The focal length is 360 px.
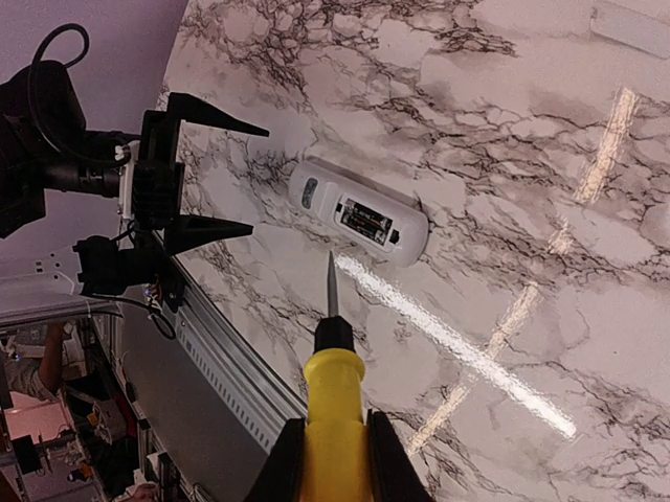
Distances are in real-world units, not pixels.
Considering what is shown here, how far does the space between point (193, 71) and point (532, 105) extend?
467mm

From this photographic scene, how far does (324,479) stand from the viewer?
68 millimetres

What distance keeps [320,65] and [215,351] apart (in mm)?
394

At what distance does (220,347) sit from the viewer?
1.548 feet

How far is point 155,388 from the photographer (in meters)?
0.67

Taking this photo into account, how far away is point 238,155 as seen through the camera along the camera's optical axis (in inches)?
16.24

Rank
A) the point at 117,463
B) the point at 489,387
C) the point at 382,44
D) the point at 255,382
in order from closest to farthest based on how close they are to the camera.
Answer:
1. the point at 489,387
2. the point at 382,44
3. the point at 255,382
4. the point at 117,463

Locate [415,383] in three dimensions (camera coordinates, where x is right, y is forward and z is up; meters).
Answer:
(0.075, 0.285, -0.114)

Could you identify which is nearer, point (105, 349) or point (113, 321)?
point (113, 321)

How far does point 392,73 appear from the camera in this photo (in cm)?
27.4

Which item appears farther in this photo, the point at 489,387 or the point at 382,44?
the point at 382,44

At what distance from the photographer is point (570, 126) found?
192 mm

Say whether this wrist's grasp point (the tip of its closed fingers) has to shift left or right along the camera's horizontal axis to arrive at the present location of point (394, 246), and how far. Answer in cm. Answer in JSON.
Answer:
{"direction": "right", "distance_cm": 4.8}

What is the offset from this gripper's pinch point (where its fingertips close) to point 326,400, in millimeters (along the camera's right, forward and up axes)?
(-2, -4, 11)

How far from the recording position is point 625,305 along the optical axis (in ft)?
0.58

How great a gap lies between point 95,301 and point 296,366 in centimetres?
62.7

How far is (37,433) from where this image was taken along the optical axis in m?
2.39

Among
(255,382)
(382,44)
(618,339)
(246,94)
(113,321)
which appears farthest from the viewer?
(113,321)

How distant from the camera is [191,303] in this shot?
51.5cm

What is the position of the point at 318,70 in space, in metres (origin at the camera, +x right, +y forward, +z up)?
(-0.008, 0.323, 0.173)

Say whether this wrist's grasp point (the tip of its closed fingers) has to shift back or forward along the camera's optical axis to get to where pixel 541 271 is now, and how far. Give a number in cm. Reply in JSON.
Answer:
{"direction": "forward", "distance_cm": 12.1}

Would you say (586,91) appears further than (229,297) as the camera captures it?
No

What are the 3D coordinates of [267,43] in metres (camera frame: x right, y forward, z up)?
(-0.068, 0.367, 0.236)

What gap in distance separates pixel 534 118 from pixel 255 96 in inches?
11.69

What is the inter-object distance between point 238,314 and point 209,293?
0.221ft

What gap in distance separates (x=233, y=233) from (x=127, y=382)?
762mm

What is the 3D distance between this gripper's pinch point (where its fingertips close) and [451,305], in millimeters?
191
